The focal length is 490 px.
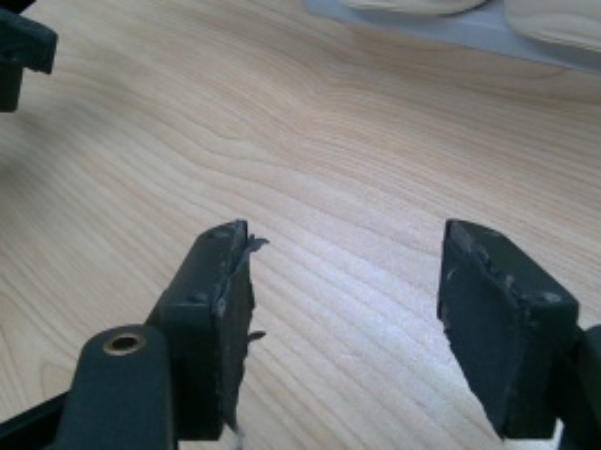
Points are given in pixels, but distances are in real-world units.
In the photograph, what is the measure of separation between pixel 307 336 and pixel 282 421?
2.9cm

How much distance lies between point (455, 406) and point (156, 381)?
10.6 centimetres

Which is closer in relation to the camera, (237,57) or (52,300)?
(52,300)

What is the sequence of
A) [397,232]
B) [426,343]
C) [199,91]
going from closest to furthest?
[426,343]
[397,232]
[199,91]

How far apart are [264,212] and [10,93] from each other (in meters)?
0.124

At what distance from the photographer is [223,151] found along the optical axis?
23.5cm

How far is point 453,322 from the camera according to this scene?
0.314ft

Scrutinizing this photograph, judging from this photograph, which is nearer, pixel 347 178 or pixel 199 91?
pixel 347 178

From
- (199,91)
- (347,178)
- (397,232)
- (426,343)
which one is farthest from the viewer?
(199,91)

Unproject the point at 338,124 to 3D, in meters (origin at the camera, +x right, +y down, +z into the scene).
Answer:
(0.017, -0.045, 0.219)

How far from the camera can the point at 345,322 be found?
166 millimetres

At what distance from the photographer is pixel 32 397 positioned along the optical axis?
19.2 cm

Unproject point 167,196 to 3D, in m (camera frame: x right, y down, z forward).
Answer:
(-0.062, -0.013, 0.231)

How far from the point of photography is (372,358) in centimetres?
15.6

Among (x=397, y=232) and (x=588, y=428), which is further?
(x=397, y=232)

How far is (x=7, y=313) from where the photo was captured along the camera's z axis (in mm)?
223

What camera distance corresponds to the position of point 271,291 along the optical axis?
0.183 metres

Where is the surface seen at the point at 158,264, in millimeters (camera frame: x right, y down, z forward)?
(-60, 17, 209)

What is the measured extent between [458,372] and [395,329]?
23mm

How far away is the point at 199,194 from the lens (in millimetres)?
224

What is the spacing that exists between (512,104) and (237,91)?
135 mm

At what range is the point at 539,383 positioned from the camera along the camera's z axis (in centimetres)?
7.4

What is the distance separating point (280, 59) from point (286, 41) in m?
0.015
